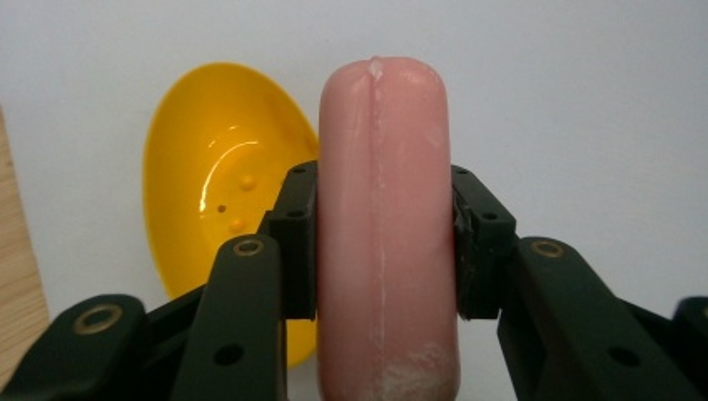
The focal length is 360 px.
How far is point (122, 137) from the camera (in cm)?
20.5
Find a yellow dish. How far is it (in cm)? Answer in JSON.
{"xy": [232, 134], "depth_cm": 17.0}
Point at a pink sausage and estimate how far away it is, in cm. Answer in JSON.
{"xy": [386, 314], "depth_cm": 7.2}
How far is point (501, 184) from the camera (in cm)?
20.4
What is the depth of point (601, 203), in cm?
20.3
